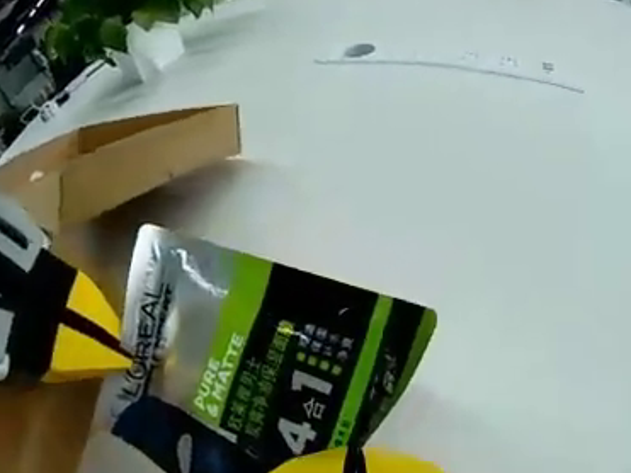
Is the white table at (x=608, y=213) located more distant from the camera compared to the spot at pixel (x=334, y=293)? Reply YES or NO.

YES

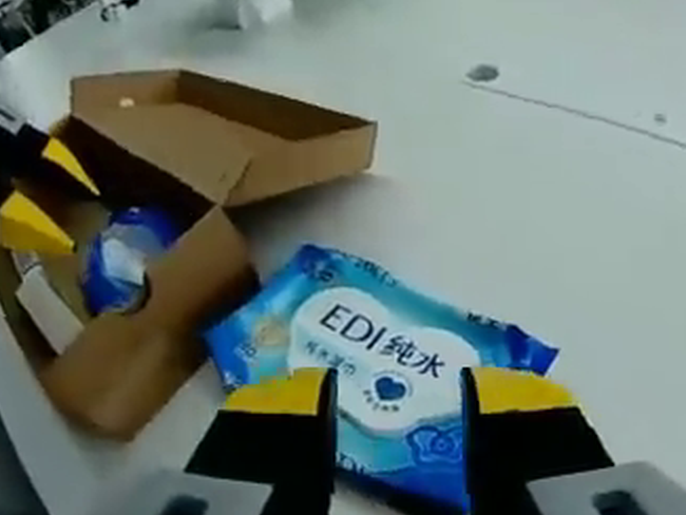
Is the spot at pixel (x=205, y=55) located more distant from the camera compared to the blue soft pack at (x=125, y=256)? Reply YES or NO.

YES

